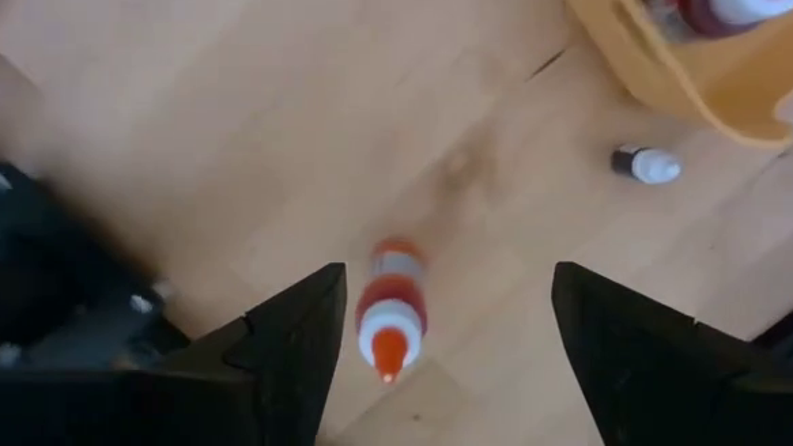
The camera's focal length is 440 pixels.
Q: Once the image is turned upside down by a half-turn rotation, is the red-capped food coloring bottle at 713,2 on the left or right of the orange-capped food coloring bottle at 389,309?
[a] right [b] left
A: b
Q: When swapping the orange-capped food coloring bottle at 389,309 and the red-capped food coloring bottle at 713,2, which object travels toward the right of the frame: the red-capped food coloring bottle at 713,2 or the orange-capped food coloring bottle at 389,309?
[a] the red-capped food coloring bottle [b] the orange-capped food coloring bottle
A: b
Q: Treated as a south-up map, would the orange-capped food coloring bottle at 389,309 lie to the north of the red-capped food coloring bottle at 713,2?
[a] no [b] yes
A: b
